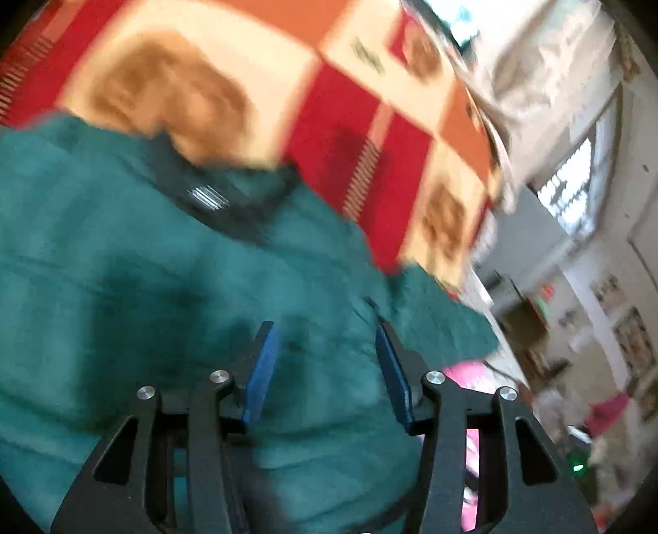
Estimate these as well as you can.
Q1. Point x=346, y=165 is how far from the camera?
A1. ~32.8 cm.

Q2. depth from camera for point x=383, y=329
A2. ~10.9 cm.

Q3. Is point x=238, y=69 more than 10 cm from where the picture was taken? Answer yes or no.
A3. Yes.

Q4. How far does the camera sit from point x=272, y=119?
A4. ~25.2 cm.

